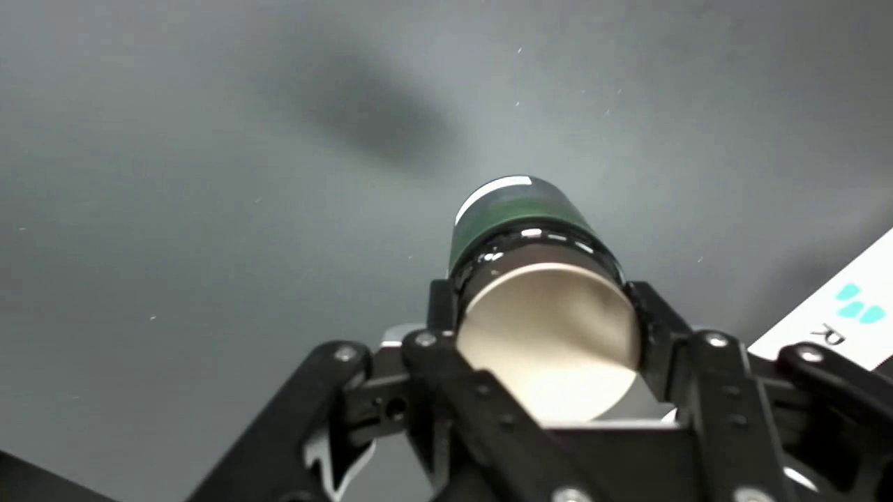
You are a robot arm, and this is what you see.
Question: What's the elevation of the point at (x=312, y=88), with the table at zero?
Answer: The point at (x=312, y=88) is 0.0 in above the table.

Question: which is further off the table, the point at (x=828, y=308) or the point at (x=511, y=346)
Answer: Of the point at (x=828, y=308) and the point at (x=511, y=346), the point at (x=511, y=346) is higher.

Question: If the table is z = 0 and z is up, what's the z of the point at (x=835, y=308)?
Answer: Relative to the table, the height of the point at (x=835, y=308) is 0.9 in.

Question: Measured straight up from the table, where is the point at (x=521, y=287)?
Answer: The point at (x=521, y=287) is 11.3 in above the table.

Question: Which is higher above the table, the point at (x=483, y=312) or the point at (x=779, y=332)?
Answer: The one that's higher is the point at (x=483, y=312).

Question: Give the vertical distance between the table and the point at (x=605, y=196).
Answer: Relative to the table, the height of the point at (x=605, y=196) is 0.0 in.

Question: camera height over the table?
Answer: The lens's height over the table is 16.1 in.

